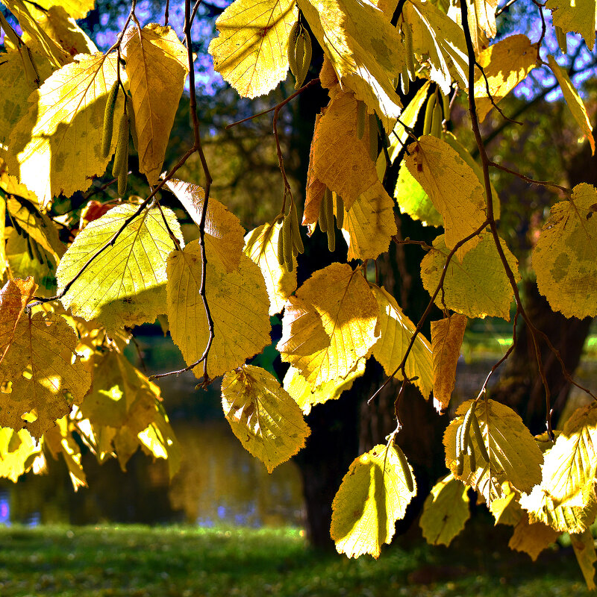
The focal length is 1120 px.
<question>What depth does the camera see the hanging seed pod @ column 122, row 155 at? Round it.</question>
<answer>Judging by eye, the hanging seed pod @ column 122, row 155 is 21 inches from the camera.</answer>
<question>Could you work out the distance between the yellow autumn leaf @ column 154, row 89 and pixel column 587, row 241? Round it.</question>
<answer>A string stretched from the yellow autumn leaf @ column 154, row 89 to pixel column 587, row 241 would measure 9 inches.</answer>
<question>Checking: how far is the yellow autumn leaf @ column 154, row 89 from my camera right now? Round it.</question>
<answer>The range from the camera to the yellow autumn leaf @ column 154, row 89 is 20 inches.</answer>
